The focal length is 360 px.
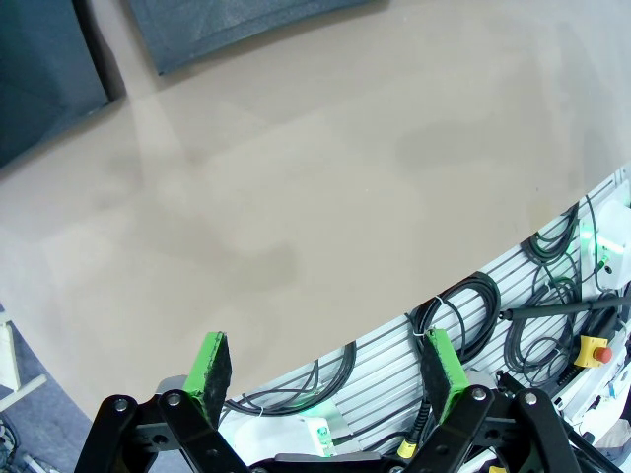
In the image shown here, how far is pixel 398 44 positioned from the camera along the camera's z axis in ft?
0.954

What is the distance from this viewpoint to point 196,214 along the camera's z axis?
29.3 cm

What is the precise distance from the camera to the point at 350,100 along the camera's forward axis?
0.971ft

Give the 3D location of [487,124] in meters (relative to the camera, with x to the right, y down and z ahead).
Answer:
(0.181, -0.122, 0.332)

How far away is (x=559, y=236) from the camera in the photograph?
58.6 cm

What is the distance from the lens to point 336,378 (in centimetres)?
52.8

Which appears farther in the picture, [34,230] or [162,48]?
[34,230]

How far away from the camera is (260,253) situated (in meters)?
0.315

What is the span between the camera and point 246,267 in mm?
316

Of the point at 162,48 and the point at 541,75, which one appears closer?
the point at 162,48

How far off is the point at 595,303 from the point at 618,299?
12.5cm

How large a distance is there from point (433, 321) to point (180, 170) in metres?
0.452

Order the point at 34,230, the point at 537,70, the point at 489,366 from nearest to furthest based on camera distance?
the point at 34,230 < the point at 537,70 < the point at 489,366

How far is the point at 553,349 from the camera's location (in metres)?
0.671

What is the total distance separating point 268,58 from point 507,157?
270 millimetres

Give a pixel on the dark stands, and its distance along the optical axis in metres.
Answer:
(227, 26), 0.203 metres

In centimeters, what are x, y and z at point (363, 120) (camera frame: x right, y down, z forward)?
(4.2, -10.6, 30.3)

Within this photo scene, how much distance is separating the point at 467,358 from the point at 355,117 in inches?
19.11

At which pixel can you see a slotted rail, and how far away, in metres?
[474,324], 0.582 metres
